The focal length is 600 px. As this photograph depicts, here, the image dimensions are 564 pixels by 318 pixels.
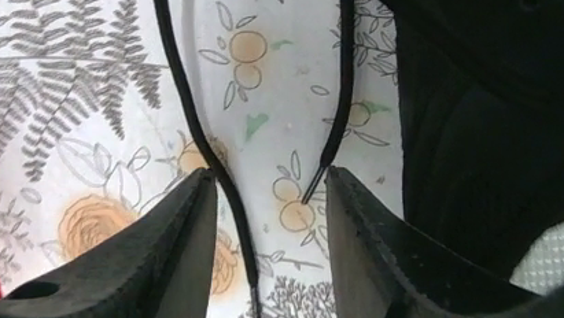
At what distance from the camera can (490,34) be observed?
0.310 ft

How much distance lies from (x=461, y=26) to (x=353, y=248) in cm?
4.1

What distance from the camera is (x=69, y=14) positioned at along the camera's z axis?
212 mm

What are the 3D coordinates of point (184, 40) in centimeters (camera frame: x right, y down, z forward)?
(-3.4, -4.1, 20.3)

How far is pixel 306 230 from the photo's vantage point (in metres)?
0.210

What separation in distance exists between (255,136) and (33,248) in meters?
0.108

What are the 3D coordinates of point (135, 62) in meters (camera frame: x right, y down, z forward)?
(-0.053, -0.035, 0.210)

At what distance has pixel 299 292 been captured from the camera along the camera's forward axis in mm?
217

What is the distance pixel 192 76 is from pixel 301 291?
0.281 feet

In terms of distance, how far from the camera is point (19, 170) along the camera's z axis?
235mm

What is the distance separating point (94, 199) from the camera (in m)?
0.229

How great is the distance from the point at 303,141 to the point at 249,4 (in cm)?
5.0

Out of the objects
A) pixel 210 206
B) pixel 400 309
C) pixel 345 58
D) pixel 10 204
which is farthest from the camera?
pixel 10 204

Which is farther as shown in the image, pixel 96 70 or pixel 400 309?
pixel 96 70

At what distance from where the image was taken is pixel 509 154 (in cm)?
8.8

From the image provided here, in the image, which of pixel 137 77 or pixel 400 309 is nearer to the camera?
pixel 400 309

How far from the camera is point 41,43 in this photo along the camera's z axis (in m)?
0.218

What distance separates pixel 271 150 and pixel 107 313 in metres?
0.141

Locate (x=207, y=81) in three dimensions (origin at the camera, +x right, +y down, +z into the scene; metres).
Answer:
(-0.026, -0.027, 0.205)

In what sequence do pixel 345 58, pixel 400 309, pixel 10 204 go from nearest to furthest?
pixel 400 309
pixel 345 58
pixel 10 204

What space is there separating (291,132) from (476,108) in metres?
0.112

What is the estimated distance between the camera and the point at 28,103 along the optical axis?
226mm

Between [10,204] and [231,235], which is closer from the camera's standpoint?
[231,235]
